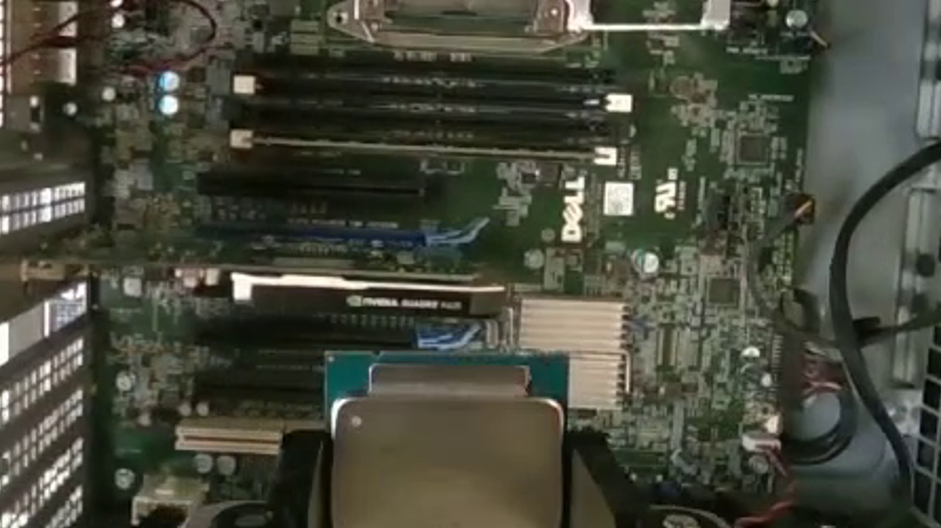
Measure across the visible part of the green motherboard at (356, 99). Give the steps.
Real size ≈ 28.6 cm
Opposite edges: (91, 99), (807, 99)
Size in the image = 807 - 91 = 716 px
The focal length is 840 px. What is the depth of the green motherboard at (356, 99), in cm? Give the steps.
Distance from the camera = focal length × real size / size in the image = 840 × 28.6 / 716 = 33.6 cm
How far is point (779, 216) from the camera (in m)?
0.34
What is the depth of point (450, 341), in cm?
32.7
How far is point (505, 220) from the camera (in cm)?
33.7
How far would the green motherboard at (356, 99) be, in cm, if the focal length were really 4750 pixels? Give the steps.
Distance from the camera = focal length × real size / size in the image = 4750 × 28.6 / 716 = 189.7 cm
